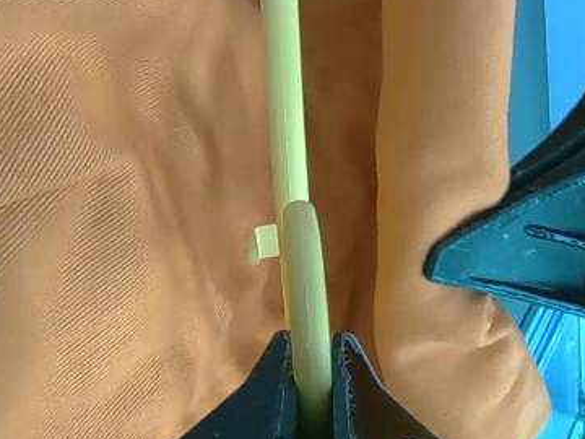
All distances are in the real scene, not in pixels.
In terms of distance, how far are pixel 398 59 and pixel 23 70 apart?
0.112m

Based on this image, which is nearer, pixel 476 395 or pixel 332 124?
pixel 476 395

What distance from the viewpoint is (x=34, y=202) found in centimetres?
17.5

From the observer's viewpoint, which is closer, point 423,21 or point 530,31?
point 423,21

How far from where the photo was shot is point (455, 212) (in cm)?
20.6

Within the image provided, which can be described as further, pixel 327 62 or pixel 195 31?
pixel 327 62

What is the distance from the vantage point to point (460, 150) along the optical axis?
201 millimetres

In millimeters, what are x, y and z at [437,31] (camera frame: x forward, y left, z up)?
(196, -44, 57)

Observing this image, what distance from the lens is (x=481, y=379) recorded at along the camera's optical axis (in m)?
0.220

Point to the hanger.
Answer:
(293, 150)

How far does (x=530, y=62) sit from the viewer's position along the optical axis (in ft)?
1.795

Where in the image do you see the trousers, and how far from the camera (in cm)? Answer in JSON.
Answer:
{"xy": [30, 168], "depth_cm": 17.5}

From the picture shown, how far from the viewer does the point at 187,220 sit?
0.225 m

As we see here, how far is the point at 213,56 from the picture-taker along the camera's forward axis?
9.00 inches

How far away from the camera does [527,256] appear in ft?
0.695

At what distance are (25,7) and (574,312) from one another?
199 millimetres

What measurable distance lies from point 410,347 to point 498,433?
0.160 ft

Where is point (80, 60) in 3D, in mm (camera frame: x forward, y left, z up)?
(192, 62, 46)

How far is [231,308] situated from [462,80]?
0.388ft
